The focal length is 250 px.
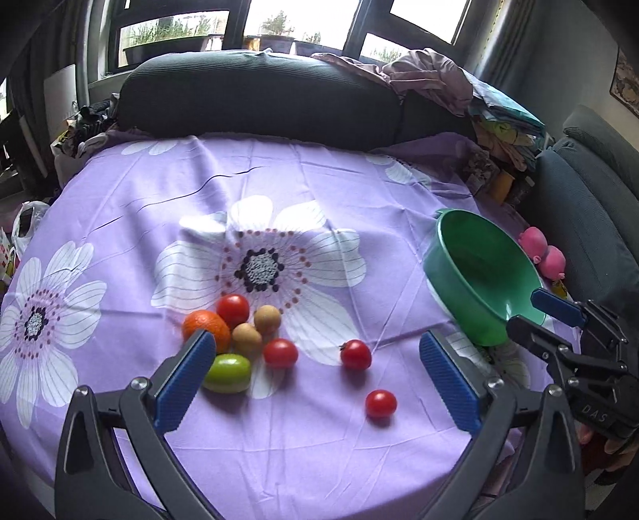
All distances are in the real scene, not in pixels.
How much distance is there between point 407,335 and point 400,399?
0.216ft

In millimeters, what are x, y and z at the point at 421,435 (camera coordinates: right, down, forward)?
(90, 155, 165)

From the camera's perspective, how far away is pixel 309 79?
0.46m

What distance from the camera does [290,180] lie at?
38.4 centimetres

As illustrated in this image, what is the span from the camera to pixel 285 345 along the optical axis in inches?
7.73

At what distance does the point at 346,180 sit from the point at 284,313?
29.3 cm

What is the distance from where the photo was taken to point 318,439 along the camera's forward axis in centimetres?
15.8

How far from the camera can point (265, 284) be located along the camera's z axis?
24.6 centimetres

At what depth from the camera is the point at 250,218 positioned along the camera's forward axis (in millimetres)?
279

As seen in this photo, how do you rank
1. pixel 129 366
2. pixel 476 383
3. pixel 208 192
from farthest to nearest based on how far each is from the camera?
pixel 208 192
pixel 129 366
pixel 476 383

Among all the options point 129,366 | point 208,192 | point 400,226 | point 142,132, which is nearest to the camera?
point 129,366

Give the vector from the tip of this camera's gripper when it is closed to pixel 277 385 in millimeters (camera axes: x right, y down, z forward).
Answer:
(-37, 71, 60)

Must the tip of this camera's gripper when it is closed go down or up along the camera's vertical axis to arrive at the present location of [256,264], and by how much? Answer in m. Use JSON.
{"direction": "up", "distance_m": 0.032}

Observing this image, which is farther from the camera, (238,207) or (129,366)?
(238,207)

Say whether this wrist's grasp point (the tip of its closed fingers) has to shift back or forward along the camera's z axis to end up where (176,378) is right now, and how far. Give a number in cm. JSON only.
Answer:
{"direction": "back", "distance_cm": 5.9}

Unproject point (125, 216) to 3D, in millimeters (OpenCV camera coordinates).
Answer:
(-271, -63, 257)

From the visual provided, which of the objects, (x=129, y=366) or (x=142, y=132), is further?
(x=142, y=132)

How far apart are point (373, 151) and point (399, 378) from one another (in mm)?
557

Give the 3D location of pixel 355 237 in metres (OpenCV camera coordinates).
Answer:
(0.043, -0.029, 0.292)

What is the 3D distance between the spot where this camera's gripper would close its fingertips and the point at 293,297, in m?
0.12

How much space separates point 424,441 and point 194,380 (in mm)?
195

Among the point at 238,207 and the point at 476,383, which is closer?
the point at 476,383

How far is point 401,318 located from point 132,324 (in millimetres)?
264

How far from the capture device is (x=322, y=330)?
0.24 meters

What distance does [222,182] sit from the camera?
32.2cm

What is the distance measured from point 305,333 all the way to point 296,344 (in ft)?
0.05

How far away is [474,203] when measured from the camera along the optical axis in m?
0.49
